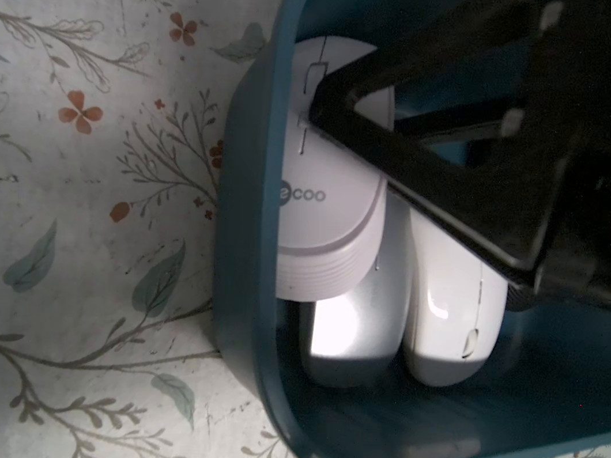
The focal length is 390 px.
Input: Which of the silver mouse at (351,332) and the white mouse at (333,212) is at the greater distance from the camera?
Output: The more distant is the silver mouse.
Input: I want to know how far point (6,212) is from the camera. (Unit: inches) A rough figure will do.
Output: Its depth is about 5 in.
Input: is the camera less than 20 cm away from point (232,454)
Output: Yes
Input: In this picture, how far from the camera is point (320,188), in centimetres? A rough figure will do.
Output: Approximately 14 cm.
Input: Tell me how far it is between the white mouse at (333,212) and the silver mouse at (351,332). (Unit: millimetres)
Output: I'd say 60 mm.
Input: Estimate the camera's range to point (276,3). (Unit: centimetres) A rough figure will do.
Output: Looks like 19 cm.
